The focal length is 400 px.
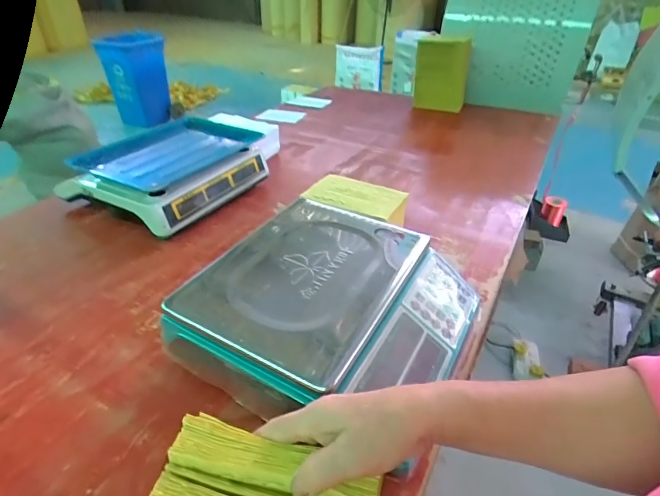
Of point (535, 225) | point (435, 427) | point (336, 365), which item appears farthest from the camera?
point (535, 225)

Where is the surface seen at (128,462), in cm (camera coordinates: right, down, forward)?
(-20.9, 22.2, 41.3)

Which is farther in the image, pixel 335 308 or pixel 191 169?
pixel 191 169

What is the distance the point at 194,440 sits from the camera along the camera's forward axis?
31.4 cm

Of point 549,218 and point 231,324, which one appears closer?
point 231,324

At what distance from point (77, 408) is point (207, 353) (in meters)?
0.169

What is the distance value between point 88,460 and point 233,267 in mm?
252

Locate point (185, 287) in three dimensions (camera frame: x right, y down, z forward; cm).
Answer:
(-17.2, 4.7, 47.5)

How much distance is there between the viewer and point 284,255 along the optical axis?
525 millimetres

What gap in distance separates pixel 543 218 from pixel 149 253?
1.902 m

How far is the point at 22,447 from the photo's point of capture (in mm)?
425

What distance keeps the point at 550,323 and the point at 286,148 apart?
1.412 meters

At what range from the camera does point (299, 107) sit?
4.400 ft

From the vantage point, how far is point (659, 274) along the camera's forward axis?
1.454 metres

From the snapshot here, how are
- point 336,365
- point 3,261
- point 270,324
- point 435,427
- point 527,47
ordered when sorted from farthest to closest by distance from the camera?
point 527,47 > point 3,261 > point 270,324 > point 336,365 > point 435,427

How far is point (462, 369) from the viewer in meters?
0.505

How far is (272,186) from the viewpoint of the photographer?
0.915 meters

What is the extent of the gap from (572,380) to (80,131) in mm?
2377

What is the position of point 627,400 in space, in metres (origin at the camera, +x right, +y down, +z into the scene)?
(0.228, 0.117, 0.306)

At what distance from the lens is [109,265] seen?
2.161ft

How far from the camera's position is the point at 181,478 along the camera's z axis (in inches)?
11.72

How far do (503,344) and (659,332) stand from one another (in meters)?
0.484
